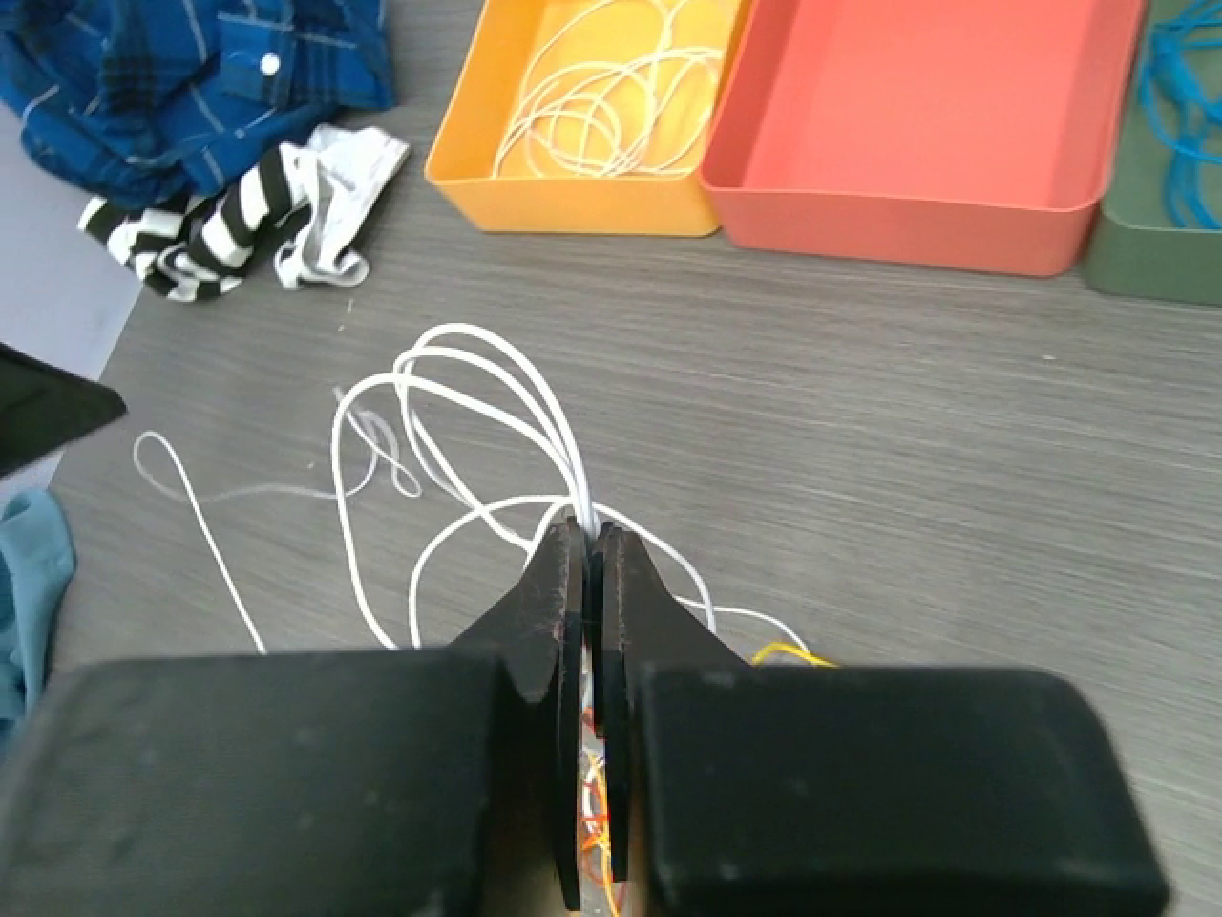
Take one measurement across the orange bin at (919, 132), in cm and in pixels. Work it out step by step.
True size ≈ 19.0 cm
Opposite edges: (723, 103), (1115, 140)
Apparent size = sqrt((1115 - 723)^2 + (140 - 103)^2) = 394 px
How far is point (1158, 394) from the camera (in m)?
0.33
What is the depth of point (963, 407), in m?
0.36
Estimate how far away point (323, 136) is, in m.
0.57
